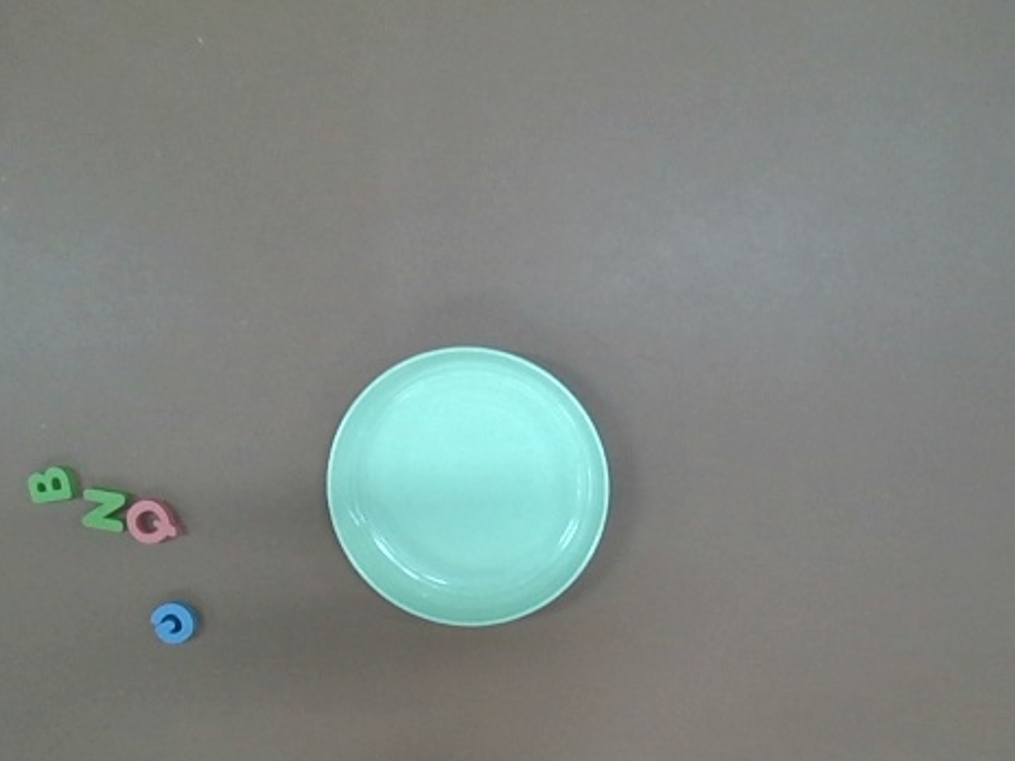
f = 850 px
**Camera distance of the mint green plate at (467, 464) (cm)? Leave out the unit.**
61.3

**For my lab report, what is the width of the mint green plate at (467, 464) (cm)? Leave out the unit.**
19.7

